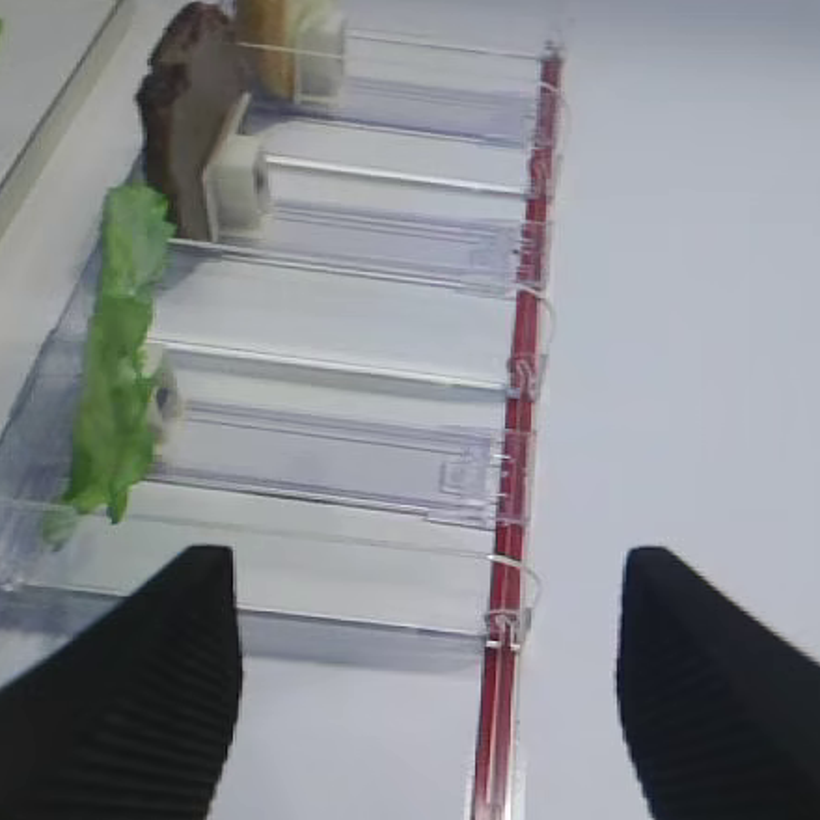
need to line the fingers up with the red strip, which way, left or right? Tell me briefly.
The lateral correction needed for the red strip is to the right.
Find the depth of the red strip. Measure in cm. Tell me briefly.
The red strip has a depth from the camera of 28.8 cm.
